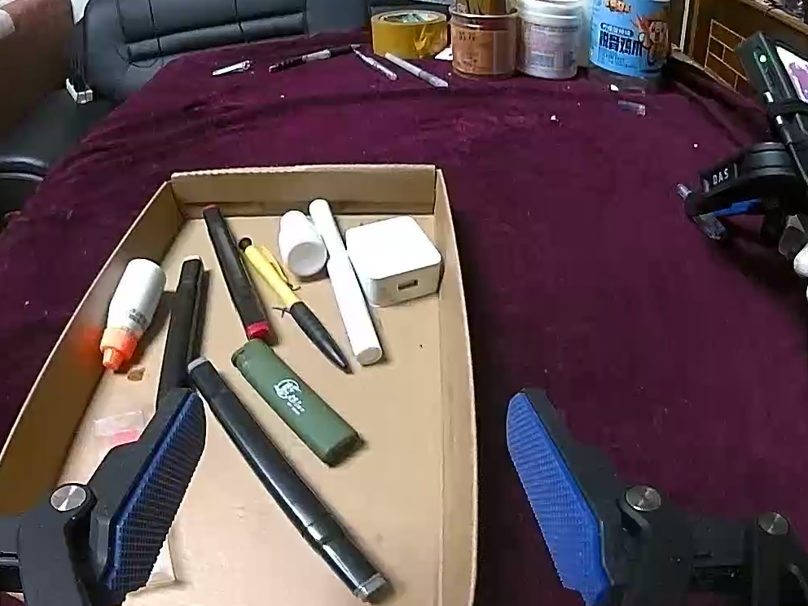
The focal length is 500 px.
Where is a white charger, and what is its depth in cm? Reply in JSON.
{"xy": [396, 258], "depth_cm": 28.2}
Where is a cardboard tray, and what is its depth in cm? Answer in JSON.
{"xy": [256, 600], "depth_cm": 16.4}
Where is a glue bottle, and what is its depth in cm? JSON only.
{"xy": [138, 292], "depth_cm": 27.5}
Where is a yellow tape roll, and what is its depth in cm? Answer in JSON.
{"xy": [410, 34], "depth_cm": 61.3}
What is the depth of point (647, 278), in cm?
28.4
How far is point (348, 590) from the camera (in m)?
0.166
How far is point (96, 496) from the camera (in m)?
0.072
